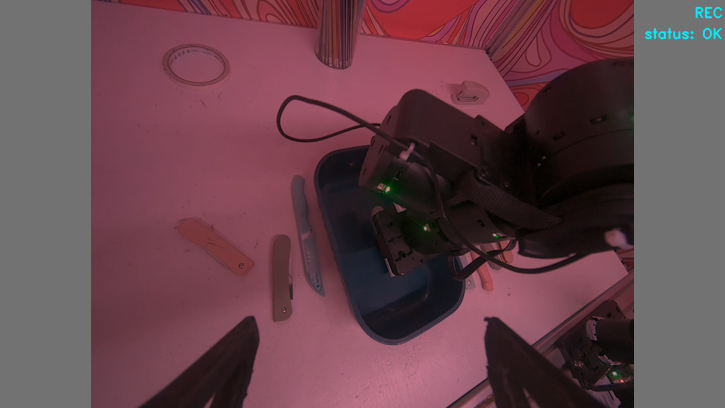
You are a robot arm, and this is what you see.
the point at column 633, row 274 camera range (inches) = 20
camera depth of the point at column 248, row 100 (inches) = 15
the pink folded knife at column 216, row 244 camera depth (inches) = 11
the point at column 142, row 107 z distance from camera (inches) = 13
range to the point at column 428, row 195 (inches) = 6
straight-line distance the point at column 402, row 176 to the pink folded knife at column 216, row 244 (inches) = 10
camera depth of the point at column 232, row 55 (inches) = 16
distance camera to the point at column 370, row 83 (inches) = 20
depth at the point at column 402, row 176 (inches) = 6
